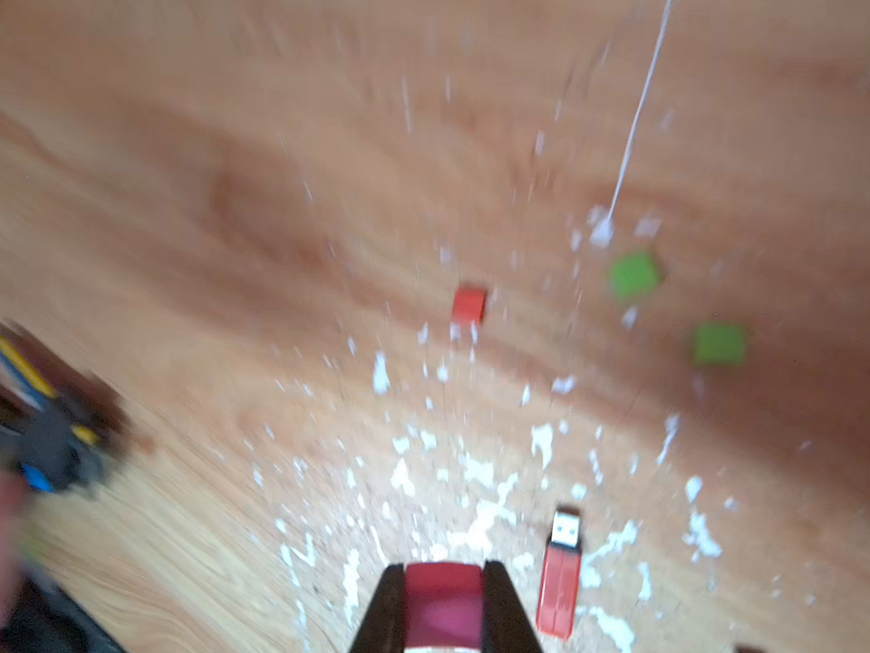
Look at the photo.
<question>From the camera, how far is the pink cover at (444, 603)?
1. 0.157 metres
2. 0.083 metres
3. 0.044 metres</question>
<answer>2</answer>
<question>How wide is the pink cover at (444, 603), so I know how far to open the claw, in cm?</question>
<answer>1.6 centimetres.</answer>
